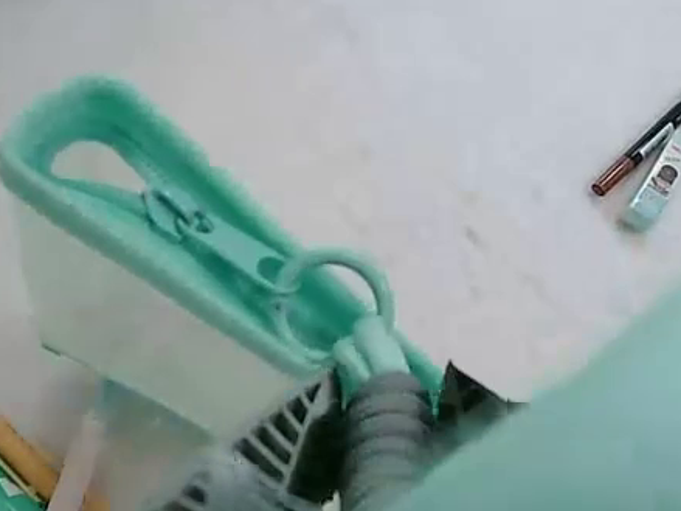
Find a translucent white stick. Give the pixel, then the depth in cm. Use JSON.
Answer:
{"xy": [70, 483], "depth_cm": 32.9}

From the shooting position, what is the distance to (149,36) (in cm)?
43.0

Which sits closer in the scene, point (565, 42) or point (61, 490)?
point (61, 490)

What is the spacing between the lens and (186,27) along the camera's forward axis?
43.3cm

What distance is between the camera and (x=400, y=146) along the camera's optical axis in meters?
0.402

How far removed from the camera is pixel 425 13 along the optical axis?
439 mm

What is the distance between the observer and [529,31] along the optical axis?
0.435 meters

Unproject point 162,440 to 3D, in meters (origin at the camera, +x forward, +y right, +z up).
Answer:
(0.338, -0.084, -0.088)

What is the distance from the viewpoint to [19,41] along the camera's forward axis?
0.428m

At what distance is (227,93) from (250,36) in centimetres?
4.3

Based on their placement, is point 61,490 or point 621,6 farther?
point 621,6

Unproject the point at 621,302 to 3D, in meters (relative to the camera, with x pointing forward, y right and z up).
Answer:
(0.366, 0.150, -0.025)

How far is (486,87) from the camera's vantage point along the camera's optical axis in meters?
0.418

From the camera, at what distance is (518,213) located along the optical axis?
1.266 ft

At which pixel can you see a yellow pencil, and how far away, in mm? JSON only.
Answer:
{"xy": [34, 469], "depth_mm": 329}

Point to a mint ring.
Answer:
(338, 300)

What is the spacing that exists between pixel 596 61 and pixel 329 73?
6.49 inches

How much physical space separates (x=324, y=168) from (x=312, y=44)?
3.37 inches

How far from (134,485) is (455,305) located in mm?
178
